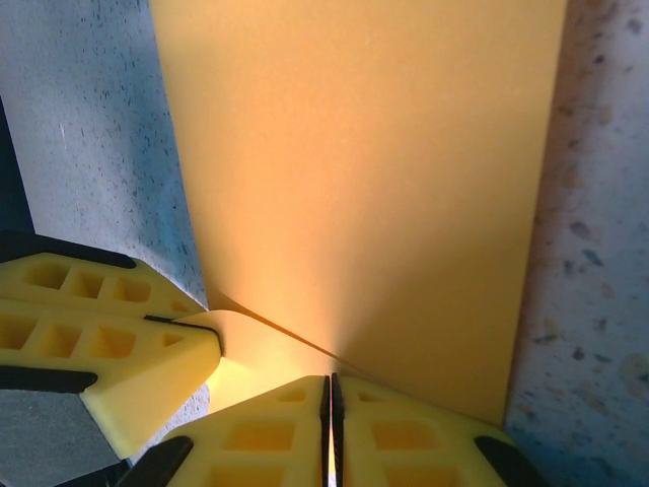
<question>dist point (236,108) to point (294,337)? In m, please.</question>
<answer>0.060 m.</answer>
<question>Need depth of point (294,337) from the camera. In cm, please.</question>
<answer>10.4 cm.</answer>
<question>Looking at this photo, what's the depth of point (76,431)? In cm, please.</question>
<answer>9.7 cm.</answer>
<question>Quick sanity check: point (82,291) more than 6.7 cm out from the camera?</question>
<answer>Yes.</answer>
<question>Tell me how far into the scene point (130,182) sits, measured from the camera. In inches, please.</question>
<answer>7.3 in.</answer>
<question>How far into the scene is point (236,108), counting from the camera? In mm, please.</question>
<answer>98 mm.</answer>
